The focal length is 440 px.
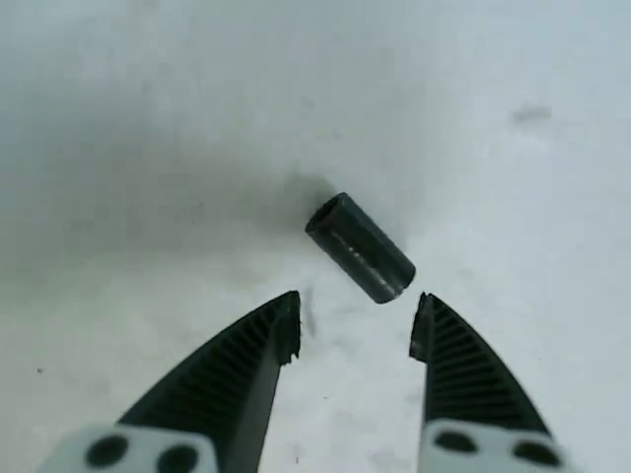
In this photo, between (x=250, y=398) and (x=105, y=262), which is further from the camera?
(x=105, y=262)

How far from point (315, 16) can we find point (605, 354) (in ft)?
0.612

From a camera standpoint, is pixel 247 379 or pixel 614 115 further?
pixel 614 115

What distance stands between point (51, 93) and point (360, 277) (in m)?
0.114

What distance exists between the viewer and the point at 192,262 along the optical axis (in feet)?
0.505

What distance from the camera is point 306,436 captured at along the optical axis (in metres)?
0.171

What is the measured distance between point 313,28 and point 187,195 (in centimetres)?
7.2

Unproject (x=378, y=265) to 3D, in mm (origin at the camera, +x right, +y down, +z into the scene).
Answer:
(18, 10, 147)

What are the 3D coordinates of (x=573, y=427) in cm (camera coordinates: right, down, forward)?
(11.1, 8.5, 19.9)

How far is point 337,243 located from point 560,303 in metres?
0.109

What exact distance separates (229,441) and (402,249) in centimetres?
10.5

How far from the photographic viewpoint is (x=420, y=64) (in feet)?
0.535

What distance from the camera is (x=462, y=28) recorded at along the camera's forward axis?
164 mm

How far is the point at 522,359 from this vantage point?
0.618ft

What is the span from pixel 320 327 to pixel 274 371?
0.050 metres

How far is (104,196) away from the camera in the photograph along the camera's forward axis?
0.145 m

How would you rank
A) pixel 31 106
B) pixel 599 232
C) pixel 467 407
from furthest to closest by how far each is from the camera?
pixel 599 232 → pixel 31 106 → pixel 467 407

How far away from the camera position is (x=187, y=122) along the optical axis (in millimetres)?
148

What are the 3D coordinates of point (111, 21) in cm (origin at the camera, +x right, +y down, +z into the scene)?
(-6.7, -6.8, 14.0)

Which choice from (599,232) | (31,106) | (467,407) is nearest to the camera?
(467,407)

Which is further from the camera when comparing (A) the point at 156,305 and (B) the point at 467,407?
(A) the point at 156,305

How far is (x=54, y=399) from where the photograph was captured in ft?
0.489

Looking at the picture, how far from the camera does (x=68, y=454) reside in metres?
0.073
